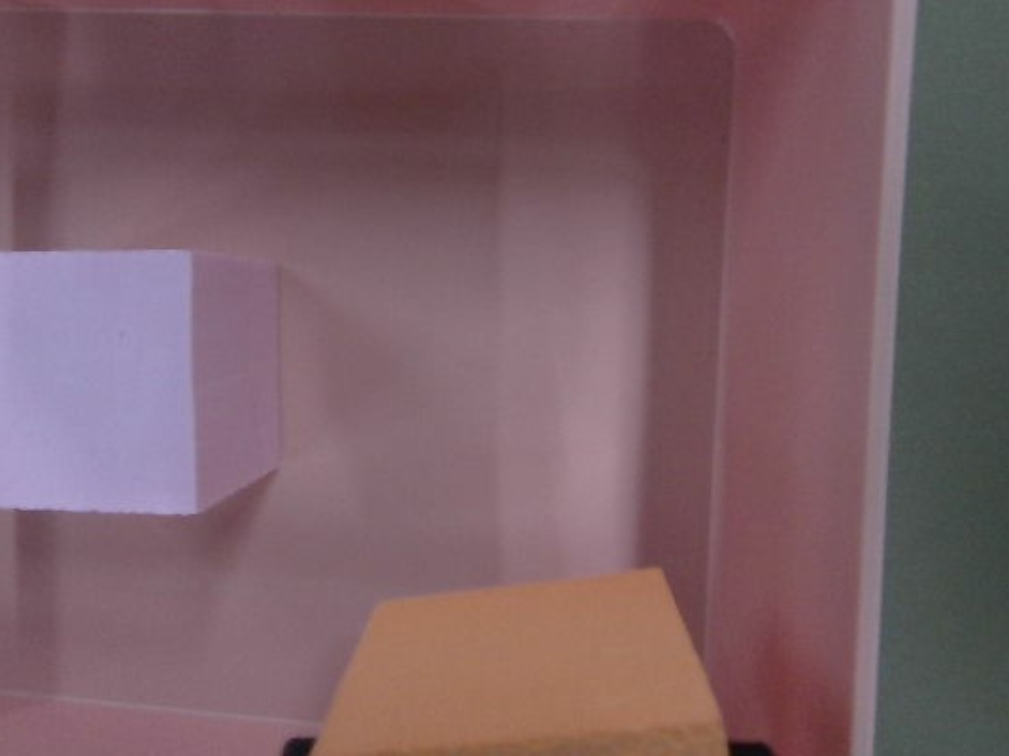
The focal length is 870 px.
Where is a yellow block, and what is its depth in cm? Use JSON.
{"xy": [569, 666], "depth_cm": 14.1}
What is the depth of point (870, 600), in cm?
15.8
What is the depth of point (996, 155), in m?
0.250
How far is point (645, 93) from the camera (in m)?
0.258
